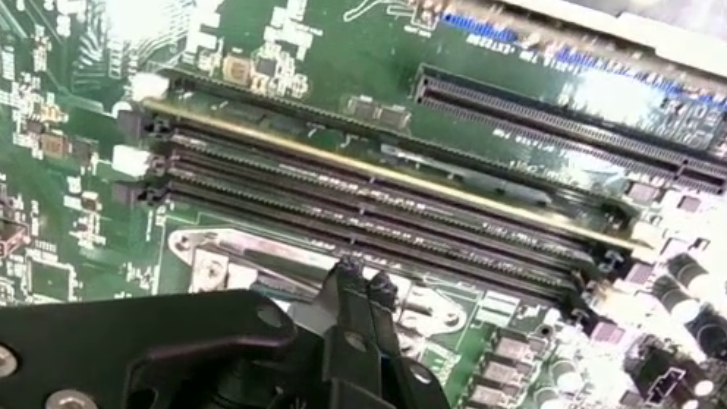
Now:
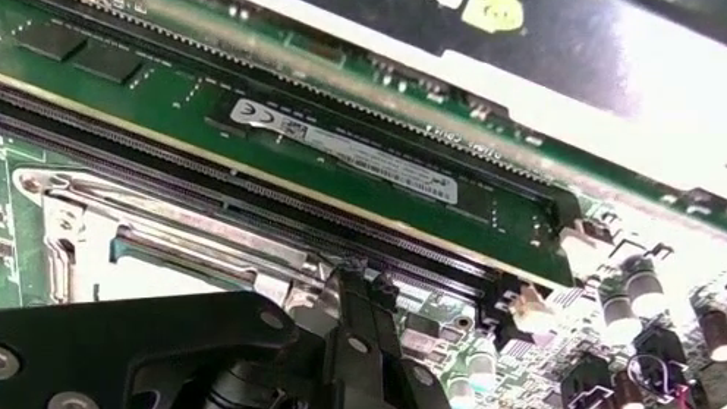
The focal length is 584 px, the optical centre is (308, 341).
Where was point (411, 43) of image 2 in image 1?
[598, 13]
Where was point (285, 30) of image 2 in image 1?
[522, 15]
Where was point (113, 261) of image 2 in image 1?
hidden
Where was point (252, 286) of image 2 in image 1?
hidden
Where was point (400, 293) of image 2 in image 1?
[491, 310]
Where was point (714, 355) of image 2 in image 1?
out of view
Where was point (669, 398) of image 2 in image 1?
out of view
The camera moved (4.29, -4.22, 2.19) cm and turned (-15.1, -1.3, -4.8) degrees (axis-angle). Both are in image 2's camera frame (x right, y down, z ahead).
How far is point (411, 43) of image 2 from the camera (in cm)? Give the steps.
Same point in image 1: (598, 13)
Lens distortion: small
With the camera's turn undone = (598, 13) rotated by (15.1, 1.3, 4.8) degrees = (720, -203)
Disparity in x = 720 - 411 = 309 px
Pixels from centre = 720 - 308 = 412 px
Depth = (focal length * move right - pixels from centre * move ahead) / disparity = (584 * 4.29 - 412 * 2.19) / 309 = (2505.36 - 902.28) / 309 = 1603.08 / 309 = 5.2 cm
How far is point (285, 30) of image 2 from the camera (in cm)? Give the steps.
Same point in image 1: (522, 15)
Lens distortion: small
With the camera's turn undone = (522, 15) rotated by (15.1, 1.3, 4.8) degrees = (625, -207)
Disparity in x = 625 - 285 = 340 px
Pixels from centre = 625 - 308 = 317 px
Depth = (focal length * move right - pixels from centre * move ahead) / disparity = (584 * 4.29 - 317 * 2.19) / 340 = (2505.36 - 694.23) / 340 = 1811.13 / 340 = 5.3 cm
